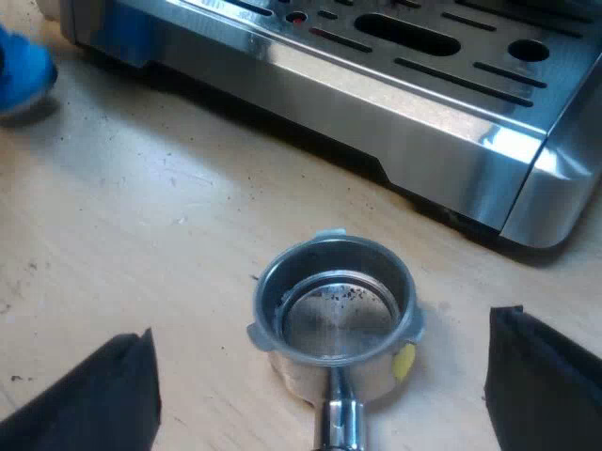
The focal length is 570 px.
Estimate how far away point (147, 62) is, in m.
0.34
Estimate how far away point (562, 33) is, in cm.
27.7
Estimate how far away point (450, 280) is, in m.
0.25
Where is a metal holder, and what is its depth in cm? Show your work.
Position in the image: (340, 315)
Edge pixels: (295, 246), (382, 396)
Size in pixels = sqrt((382 - 295)^2 + (396 - 246)^2) = 173 px
Real size ≈ 6.3 cm
Depth = focal length * real size / size in pixels = 570 * 6.3 / 173 = 20.8 cm
